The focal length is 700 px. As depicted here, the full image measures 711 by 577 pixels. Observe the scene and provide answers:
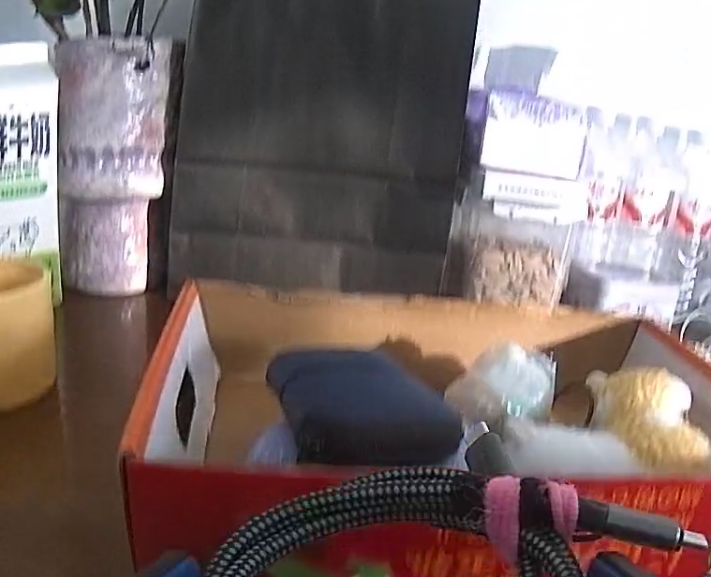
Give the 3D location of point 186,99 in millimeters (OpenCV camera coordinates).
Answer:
(-150, -171, 598)

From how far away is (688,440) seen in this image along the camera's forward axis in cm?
32.4

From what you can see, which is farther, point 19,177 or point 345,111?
point 345,111

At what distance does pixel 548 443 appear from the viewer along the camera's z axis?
330 millimetres

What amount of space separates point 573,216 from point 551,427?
0.323m

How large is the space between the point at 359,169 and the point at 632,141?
12.42 inches

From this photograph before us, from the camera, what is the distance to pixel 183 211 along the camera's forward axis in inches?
24.53

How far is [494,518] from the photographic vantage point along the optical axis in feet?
0.501

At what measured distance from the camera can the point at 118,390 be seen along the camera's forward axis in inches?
17.76

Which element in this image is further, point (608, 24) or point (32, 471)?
point (608, 24)

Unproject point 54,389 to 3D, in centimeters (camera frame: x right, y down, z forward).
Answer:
(-20.5, 6.3, 44.1)

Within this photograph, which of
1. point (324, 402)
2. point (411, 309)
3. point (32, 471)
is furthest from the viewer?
point (411, 309)

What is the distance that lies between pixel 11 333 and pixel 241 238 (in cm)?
26.9

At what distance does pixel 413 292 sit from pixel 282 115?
7.94 inches

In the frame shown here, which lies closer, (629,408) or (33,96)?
(629,408)

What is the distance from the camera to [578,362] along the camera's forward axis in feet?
1.627

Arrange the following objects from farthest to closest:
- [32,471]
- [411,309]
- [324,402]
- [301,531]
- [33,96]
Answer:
1. [33,96]
2. [411,309]
3. [32,471]
4. [324,402]
5. [301,531]

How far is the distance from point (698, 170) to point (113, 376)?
63.4 centimetres

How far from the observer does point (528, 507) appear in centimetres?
15.0

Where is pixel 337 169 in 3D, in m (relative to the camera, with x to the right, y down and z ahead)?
(-0.016, -0.107, 0.623)

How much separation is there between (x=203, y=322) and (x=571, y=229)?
36.3 cm

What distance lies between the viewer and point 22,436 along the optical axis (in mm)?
380

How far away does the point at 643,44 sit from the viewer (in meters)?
0.703
